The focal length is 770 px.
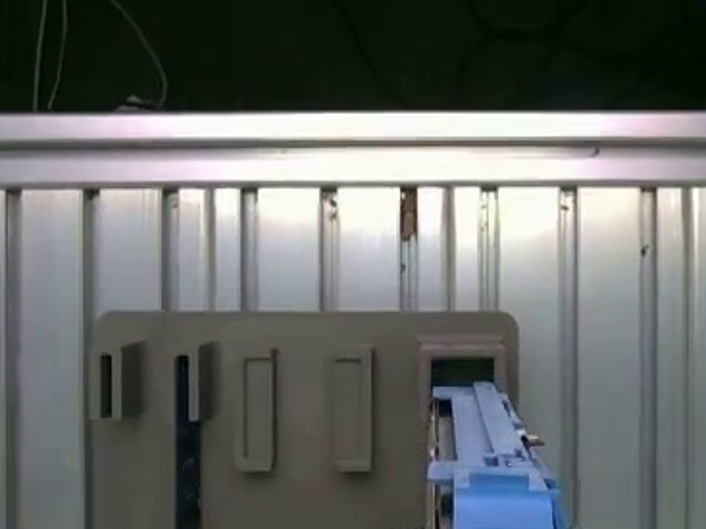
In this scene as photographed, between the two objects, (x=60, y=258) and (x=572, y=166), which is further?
(x=60, y=258)

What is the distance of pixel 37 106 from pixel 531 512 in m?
1.303

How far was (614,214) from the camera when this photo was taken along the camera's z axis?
368mm

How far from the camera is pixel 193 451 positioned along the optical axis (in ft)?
1.219

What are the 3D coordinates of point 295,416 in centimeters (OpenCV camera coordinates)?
(-2.7, 7.4, 37.5)

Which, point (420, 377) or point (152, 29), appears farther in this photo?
point (152, 29)

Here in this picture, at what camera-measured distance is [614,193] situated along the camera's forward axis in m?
0.367

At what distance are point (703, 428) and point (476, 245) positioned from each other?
5.71 inches

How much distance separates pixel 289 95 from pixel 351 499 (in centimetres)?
93.8

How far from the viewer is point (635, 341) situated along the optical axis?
14.38 inches

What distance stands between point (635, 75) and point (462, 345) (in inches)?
37.50

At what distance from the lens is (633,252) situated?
366 millimetres

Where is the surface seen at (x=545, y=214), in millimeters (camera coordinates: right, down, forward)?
(96, -25, 372)

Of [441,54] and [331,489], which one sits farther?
[441,54]

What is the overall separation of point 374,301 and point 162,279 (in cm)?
10.7

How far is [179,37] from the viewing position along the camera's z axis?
1248mm

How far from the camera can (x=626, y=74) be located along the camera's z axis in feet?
3.784

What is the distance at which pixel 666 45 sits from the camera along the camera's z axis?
3.756 feet

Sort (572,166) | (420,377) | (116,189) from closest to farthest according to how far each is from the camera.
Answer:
(420,377) → (572,166) → (116,189)

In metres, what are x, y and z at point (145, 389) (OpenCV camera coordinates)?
(-0.100, 0.061, 0.384)

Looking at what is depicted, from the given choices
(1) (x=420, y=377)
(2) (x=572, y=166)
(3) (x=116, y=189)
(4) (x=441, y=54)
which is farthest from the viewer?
(4) (x=441, y=54)

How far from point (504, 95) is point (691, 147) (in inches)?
33.23

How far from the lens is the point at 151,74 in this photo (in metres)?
1.255
